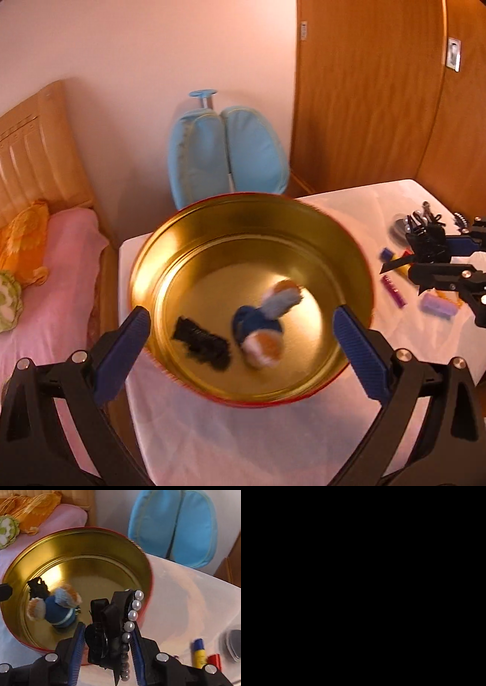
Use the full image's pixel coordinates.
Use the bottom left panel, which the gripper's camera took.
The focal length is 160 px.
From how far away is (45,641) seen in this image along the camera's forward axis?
0.851 feet

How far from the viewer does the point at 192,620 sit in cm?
29.8

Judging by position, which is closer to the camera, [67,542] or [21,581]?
[21,581]

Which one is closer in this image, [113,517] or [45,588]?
[45,588]

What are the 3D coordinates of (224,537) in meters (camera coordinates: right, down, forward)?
(0.730, -0.342, 0.940)

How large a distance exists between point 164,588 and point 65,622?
21.2 cm

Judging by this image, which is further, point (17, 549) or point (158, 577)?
point (17, 549)

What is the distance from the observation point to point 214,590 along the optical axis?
1.130ft

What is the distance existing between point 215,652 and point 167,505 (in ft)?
2.008

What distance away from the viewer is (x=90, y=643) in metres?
0.110

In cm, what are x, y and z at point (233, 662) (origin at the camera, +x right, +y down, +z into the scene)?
(22.4, 14.4, 24.0)

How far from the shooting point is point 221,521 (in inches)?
34.00

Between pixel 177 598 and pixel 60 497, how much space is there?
3.586ft

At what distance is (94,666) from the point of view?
0.240 m

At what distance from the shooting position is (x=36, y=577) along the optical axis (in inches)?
11.65

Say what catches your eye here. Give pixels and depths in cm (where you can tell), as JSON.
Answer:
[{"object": "red stick", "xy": [213, 660], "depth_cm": 22.6}, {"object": "white table", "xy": [213, 600], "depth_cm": 32.8}, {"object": "dark disc", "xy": [239, 644], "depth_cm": 24.1}, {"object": "yellow tube", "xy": [199, 653], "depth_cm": 24.1}, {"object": "round tin", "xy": [144, 578]}, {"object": "black hair clip", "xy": [107, 629], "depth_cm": 10.7}]

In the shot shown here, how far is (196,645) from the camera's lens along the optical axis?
254mm

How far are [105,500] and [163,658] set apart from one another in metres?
1.221
